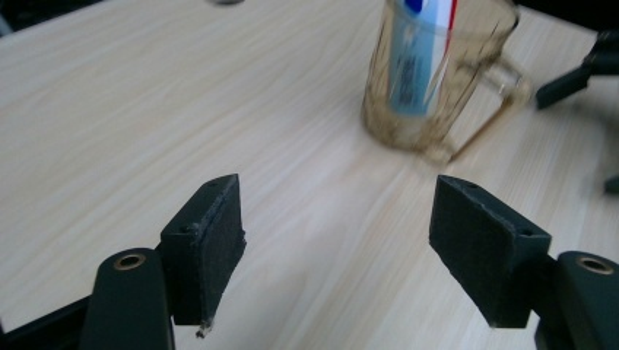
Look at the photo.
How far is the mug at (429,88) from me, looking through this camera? Approximately 0.205 metres
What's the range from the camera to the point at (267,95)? Approximately 0.276 metres
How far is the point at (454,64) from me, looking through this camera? Approximately 0.191 metres
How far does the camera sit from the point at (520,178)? Approximately 0.242 metres
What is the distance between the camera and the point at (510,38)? Approximately 0.356 metres
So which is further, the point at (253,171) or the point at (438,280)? The point at (253,171)
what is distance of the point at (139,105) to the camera Approximately 0.259 metres
